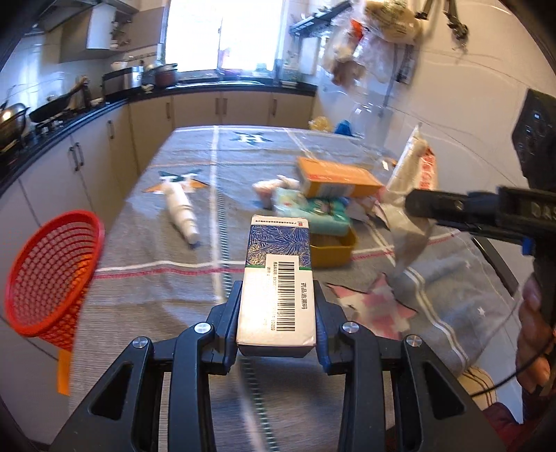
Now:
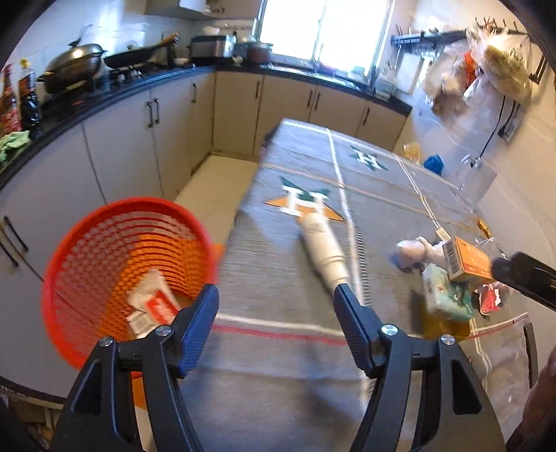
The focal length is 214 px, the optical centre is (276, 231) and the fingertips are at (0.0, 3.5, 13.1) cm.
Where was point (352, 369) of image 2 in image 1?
[203, 292]
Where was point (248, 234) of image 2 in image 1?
[126, 214]
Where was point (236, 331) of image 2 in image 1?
[108, 277]
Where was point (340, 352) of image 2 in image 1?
[191, 280]
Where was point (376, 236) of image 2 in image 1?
[241, 190]
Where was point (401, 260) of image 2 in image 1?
[263, 201]
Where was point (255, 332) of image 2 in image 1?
[122, 274]
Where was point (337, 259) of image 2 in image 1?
[183, 208]
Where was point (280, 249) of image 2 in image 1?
[148, 217]
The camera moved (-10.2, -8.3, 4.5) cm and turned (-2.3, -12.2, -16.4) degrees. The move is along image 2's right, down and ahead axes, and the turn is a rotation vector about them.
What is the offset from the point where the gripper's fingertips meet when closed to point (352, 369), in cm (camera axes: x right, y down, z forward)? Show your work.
Same point in image 1: (203, 292)
Lens distortion: too large to triangulate
Depth ≈ 14.4 cm
Right of the camera ≈ 6.4 cm
Down from the camera ≈ 11.6 cm
Offset = (right, down, depth) − fingertips = (6.4, 11.6, 14.4) − (0.0, 3.5, 13.1) = (6.4, 8.1, 1.3) cm
Would closing now pinch that exact spot? no
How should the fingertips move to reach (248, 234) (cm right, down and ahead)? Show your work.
Same point in image 1: (126, 214)
Lens distortion: too large to triangulate
Depth ≈ 22.1 cm
Right of the camera = (x − centre x) × depth / focal length = (248 − 276) × 22.1 / 214 = -2.9 cm
Down from the camera = (y − centre y) × depth / focal length = (234 − 231) × 22.1 / 214 = 0.3 cm
Offset = (right, down, depth) − fingertips = (-2.9, 0.3, 22.1) − (0.0, 3.5, 13.1) = (-2.9, -3.2, 9.0) cm
Would closing now pinch that exact spot? no
